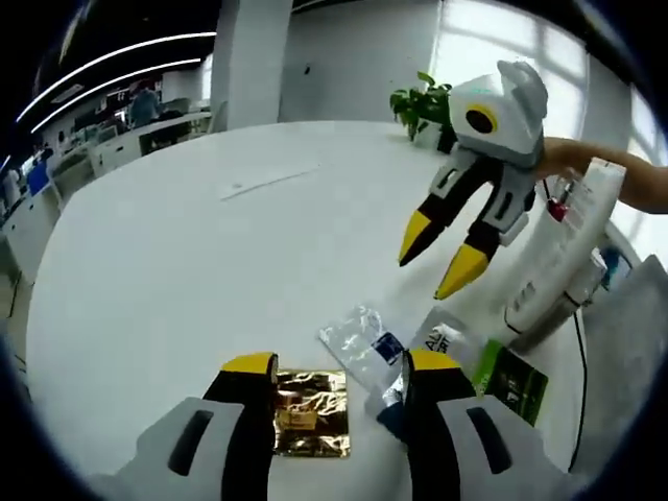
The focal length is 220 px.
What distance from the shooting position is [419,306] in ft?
0.622

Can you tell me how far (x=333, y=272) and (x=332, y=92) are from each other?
3.049 metres

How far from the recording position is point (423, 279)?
217 millimetres

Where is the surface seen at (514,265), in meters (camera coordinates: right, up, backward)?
(0.268, -0.023, -0.259)

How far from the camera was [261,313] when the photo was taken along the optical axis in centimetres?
16.6

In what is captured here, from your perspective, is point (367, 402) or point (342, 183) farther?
point (342, 183)

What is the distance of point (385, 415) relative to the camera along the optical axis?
0.363ft

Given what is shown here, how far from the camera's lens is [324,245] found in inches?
9.47

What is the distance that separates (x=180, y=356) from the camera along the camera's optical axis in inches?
4.75

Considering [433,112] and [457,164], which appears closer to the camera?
[457,164]

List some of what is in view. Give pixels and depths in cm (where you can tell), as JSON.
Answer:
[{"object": "green plant", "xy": [420, 103], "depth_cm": 71.9}, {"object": "tall white bottle", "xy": [558, 257]}, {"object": "white tabletop", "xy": [189, 239], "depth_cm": 22.0}, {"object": "shiny gold packet", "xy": [308, 414], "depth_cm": 11.0}, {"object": "clear packet", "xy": [360, 346]}]

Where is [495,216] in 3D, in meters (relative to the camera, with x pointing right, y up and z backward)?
(0.119, 0.026, -0.136)

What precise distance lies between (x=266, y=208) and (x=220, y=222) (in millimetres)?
67

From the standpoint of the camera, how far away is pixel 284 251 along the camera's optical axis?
8.90 inches

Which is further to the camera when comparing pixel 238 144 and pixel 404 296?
pixel 238 144

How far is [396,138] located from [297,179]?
2.345 feet

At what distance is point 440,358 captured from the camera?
8.6 centimetres

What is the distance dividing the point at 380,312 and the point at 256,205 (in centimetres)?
22.0
